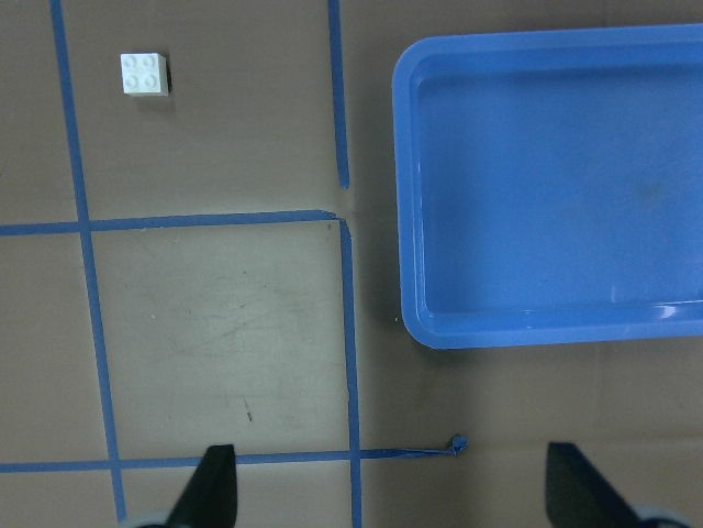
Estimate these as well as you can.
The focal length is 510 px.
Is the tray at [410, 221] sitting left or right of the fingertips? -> right
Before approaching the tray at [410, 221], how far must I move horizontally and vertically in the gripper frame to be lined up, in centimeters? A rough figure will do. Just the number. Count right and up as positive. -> [4, 7]
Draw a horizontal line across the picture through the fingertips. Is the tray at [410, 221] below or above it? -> above
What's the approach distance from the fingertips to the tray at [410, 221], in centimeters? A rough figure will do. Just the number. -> 29
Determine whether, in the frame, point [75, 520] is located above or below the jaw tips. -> below
